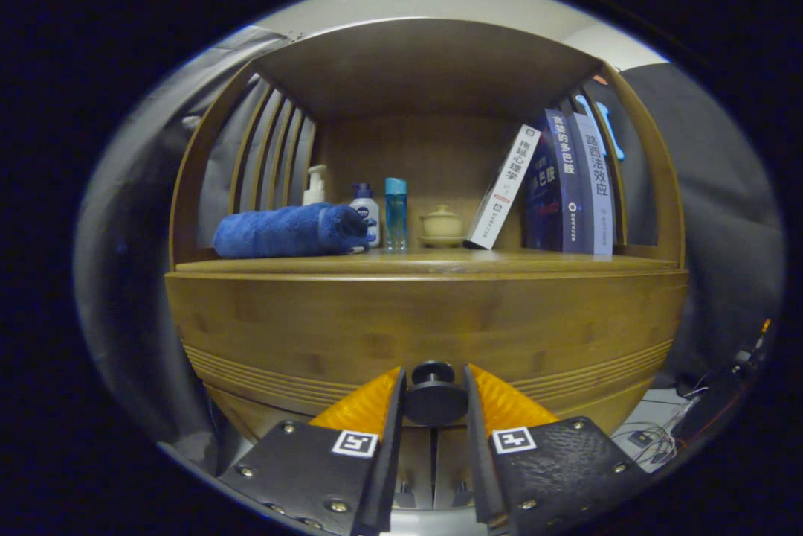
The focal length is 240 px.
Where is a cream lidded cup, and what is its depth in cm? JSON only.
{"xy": [441, 222], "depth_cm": 38.9}
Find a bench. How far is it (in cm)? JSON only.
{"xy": [473, 261], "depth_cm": 14.8}
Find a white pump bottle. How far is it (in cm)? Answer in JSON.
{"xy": [316, 186], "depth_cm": 38.3}
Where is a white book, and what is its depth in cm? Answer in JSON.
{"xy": [502, 186], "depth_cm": 32.3}
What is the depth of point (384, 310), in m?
0.138
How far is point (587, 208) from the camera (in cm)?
27.5
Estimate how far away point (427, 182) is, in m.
0.476
